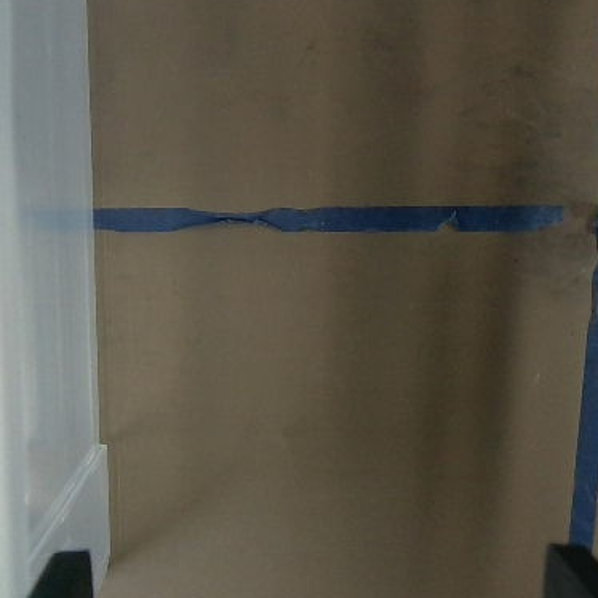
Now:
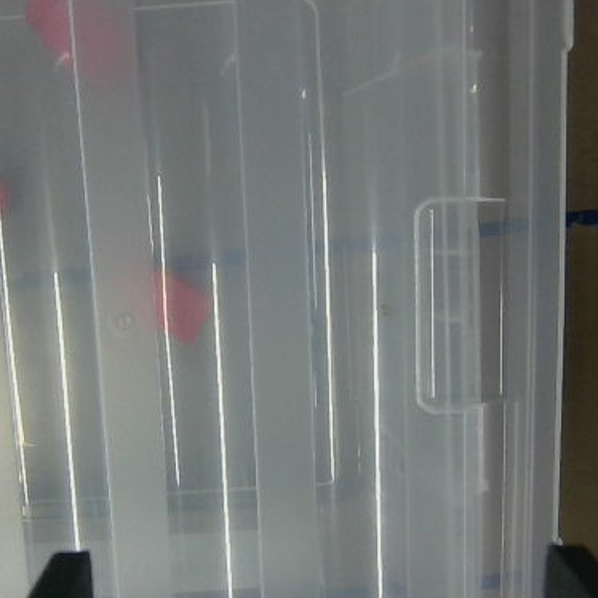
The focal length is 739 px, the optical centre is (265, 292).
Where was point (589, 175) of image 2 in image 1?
[473, 149]
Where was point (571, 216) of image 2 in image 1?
[434, 214]
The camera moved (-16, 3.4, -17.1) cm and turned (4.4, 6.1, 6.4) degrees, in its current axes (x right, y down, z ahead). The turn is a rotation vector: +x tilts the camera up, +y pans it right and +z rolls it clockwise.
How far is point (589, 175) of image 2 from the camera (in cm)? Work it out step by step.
Match in image 1: (473, 149)
Lens distortion: small
With the camera's turn undone = (473, 149) rotated by (-4.4, -6.1, -6.4) degrees = (375, 192)
Parallax in x = 375 - 589 = -214 px
Pixels from centre = 375 - 265 = 110 px
Depth = (focal length * move right - pixels from centre * move ahead) / parallax = (739 * (-16) - 110 * (-17.1)) / (-214) = (-11824 - (-1881)) / (-214) = -9943 / (-214) = 46.5 cm
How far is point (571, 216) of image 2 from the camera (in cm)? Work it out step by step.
Match in image 1: (434, 214)
Lens distortion: small
With the camera's turn undone = (434, 214) rotated by (-4.4, -6.1, -6.4) degrees = (346, 258)
Parallax in x = 346 - 571 = -225 px
Pixels from centre = 346 - 265 = 81 px
Depth = (focal length * move right - pixels from centre * move ahead) / parallax = (739 * (-16) - 81 * (-17.1)) / (-225) = (-11824 - (-1385.1)) / (-225) = -10438.9 / (-225) = 46.4 cm
